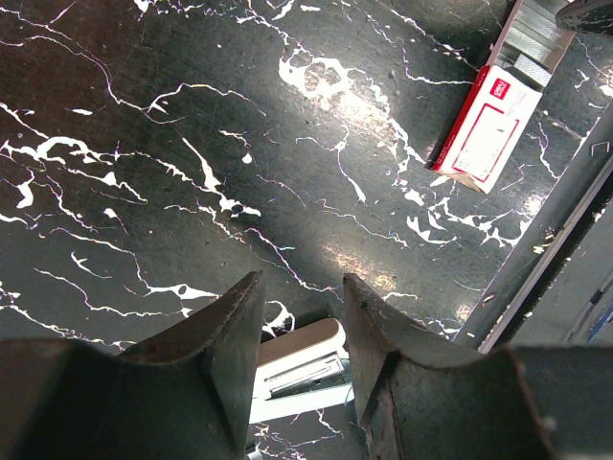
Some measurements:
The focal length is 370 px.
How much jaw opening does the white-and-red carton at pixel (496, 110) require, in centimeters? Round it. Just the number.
4
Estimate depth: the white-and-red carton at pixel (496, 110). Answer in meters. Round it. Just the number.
0.22
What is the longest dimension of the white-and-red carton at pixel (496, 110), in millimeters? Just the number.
68
